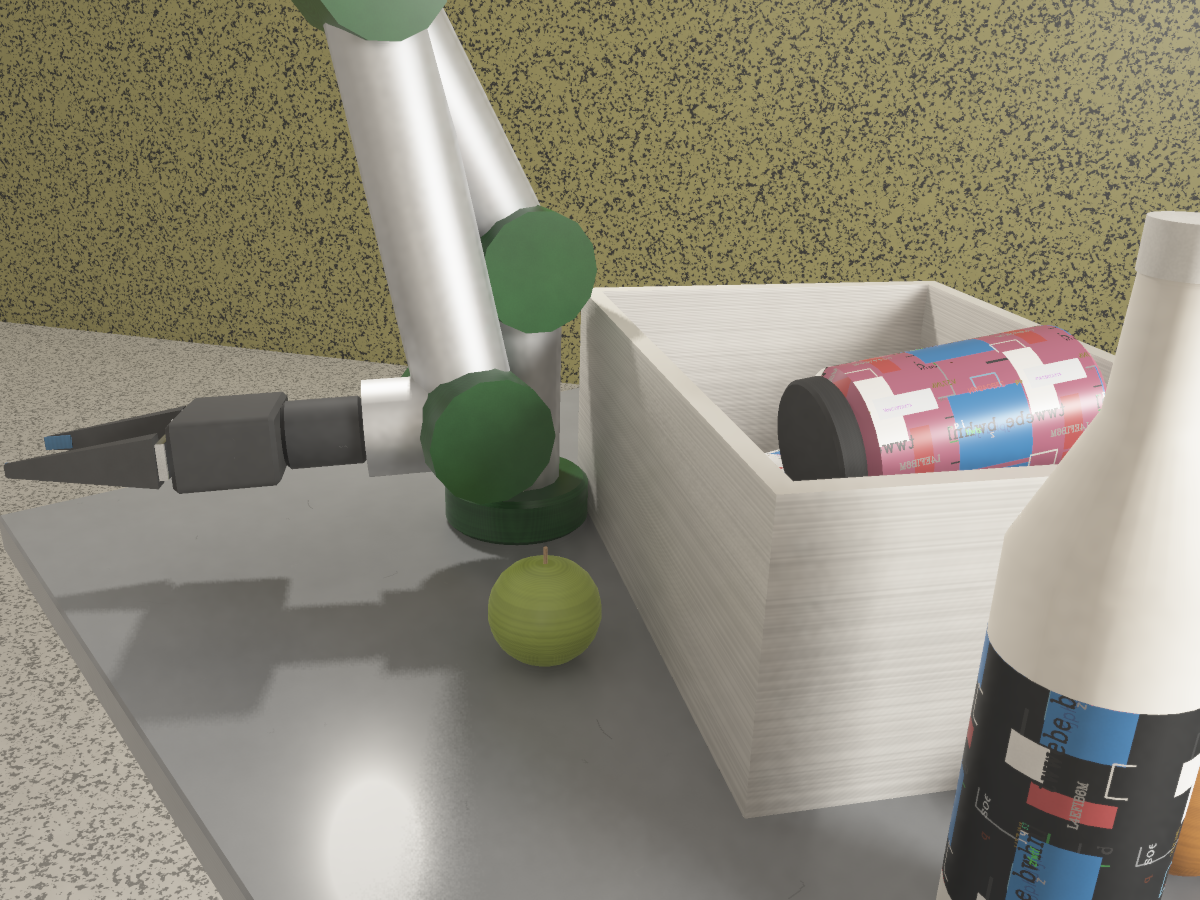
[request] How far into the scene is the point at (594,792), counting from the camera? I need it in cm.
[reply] 51.5 centimeters
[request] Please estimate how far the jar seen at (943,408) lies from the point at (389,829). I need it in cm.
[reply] 33.4 centimeters
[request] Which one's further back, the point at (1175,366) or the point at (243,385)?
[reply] the point at (243,385)
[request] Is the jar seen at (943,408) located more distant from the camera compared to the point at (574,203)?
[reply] no
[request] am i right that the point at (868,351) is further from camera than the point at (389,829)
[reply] yes
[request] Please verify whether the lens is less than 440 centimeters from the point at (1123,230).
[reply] yes
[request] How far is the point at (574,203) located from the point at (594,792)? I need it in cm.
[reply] 284.3 centimeters
